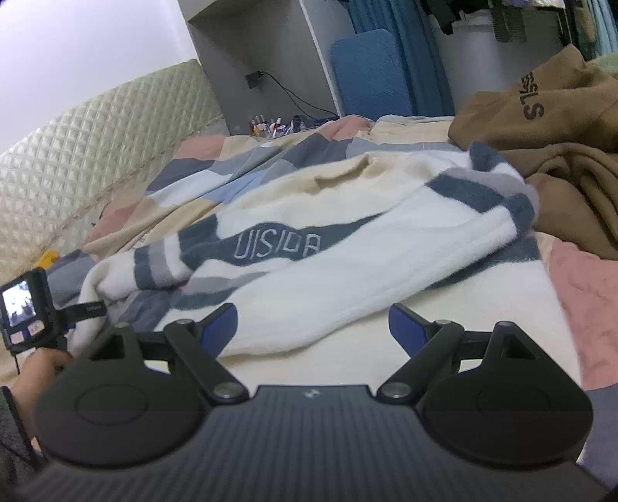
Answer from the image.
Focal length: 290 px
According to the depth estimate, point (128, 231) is 20.9 in from the camera.
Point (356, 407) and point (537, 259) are 10.1 in apart.
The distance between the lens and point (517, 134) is 13.0 in.
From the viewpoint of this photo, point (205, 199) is 24.6 in away.
